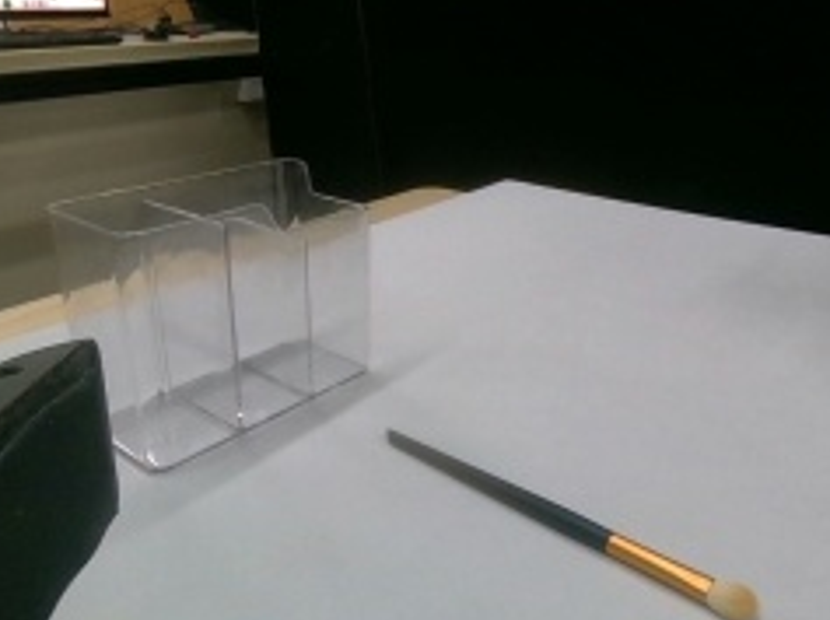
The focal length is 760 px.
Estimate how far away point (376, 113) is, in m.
1.649
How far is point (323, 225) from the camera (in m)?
0.333
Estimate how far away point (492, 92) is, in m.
1.424
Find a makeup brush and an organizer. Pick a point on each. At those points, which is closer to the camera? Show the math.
Makeup brush: at (730, 597), depth ≈ 23.6 cm
Organizer: at (211, 260), depth ≈ 29.2 cm
Compare the depths: 23.6 < 29.2
Closer to the camera: makeup brush
